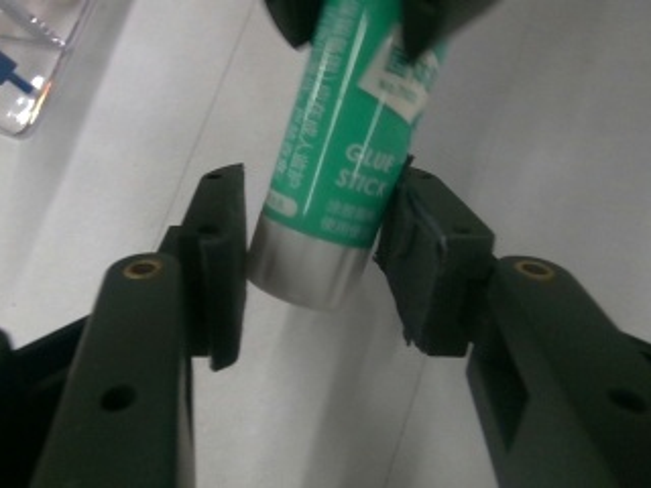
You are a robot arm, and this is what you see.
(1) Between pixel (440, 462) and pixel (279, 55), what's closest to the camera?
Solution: pixel (440, 462)
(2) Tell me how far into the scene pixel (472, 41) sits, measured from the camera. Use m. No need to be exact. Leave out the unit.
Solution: 0.14
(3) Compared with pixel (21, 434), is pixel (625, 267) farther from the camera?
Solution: Yes
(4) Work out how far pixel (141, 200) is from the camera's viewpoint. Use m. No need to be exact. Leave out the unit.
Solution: 0.15
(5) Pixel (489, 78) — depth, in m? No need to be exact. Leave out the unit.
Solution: 0.13
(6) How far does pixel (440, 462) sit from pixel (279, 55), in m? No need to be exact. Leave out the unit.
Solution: 0.13
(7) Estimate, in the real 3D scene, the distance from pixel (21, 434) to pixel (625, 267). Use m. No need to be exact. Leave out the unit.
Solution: 0.13
